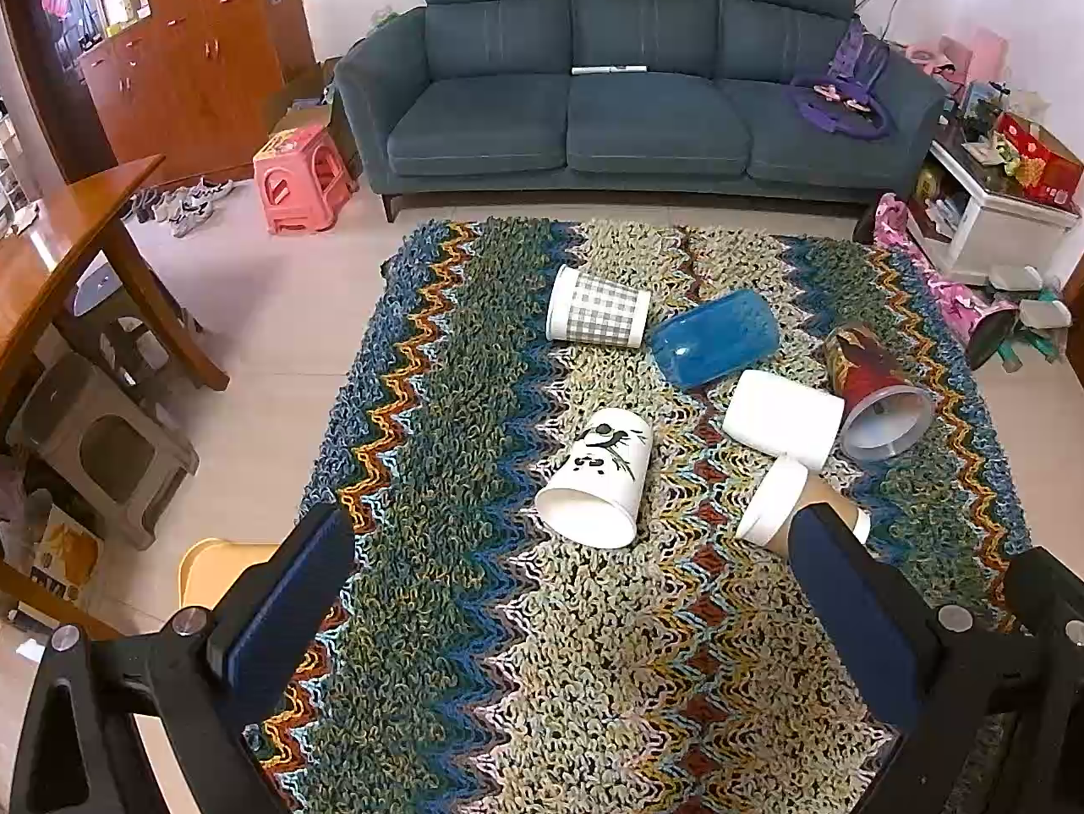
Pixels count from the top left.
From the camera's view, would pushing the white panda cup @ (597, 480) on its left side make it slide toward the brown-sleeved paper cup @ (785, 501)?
yes

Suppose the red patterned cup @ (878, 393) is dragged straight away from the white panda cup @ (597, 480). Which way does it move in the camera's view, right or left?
right

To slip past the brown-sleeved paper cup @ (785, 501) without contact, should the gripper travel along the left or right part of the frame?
left

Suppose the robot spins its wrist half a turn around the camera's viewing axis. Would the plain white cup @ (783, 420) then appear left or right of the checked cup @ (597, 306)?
left

